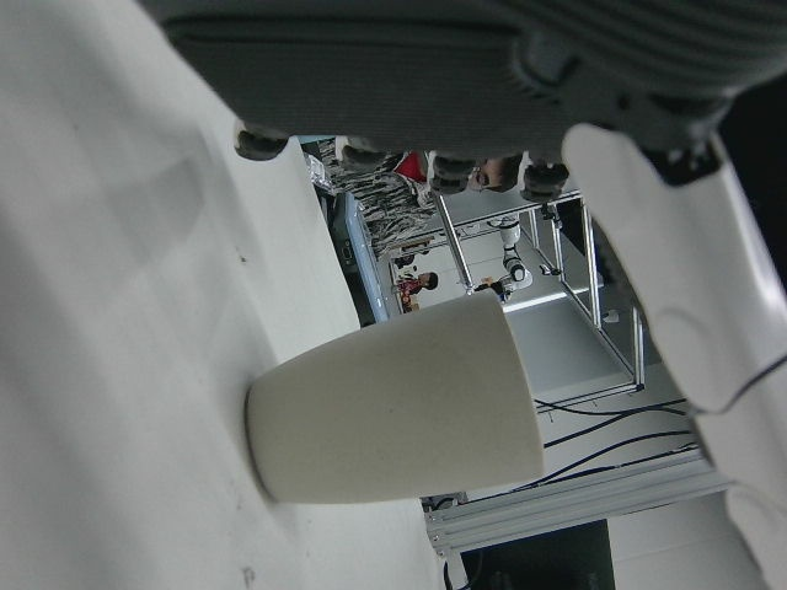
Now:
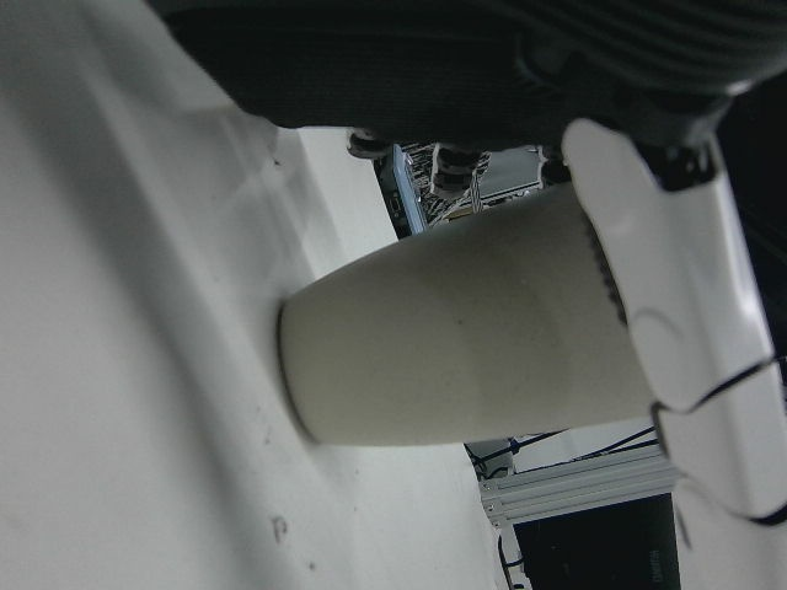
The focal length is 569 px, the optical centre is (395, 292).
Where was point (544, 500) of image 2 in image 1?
[486, 530]
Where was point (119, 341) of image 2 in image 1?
[138, 448]
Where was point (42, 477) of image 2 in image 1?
[99, 557]
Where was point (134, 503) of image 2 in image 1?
[151, 569]
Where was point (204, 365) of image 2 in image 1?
[193, 453]
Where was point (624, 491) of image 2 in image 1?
[559, 519]
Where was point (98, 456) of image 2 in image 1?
[129, 537]
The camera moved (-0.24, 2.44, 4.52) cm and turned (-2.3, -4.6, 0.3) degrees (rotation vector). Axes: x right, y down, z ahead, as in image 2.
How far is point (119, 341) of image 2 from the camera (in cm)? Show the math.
Same point in image 1: (138, 448)
Lens distortion: small
With the camera's turn undone = (138, 448) rotated by (2.3, 4.6, -0.3) degrees = (194, 420)
Parallax in y = 420 − 341 = 79 px
Pixels from centre = 420 − 292 = 128 px
Depth = (focal length × move down − pixels from centre × move ahead) / parallax = (569 × 2.44 − 128 × 4.52) / 79 = (1388.36 − 578.56) / 79 = 809.8 / 79 = 10.3 cm
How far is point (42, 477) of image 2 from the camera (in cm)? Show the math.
Same point in image 1: (99, 557)
Lens distortion: small
With the camera's turn undone = (99, 557) rotated by (2.3, 4.6, -0.3) degrees = (161, 522)
Parallax in x = 161 − 42 = 119 px
Pixels from centre = 161 − 395 = -234 px
Depth = (focal length × move right − pixels from centre × move ahead) / parallax = (569 × (-0.24) − (-234) × 4.52) / 119 = (-136.56 − (-1057.68)) / 119 = 921.12 / 119 = 7.7 cm
